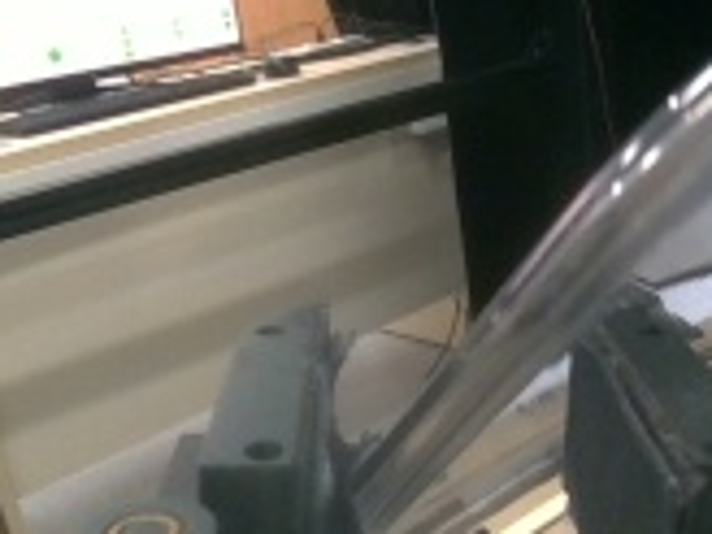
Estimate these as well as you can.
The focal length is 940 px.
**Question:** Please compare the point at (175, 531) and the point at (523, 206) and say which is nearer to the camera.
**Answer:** The point at (175, 531)

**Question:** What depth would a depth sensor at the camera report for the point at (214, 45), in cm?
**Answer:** About 177 cm

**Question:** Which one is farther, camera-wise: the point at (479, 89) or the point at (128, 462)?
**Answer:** The point at (128, 462)

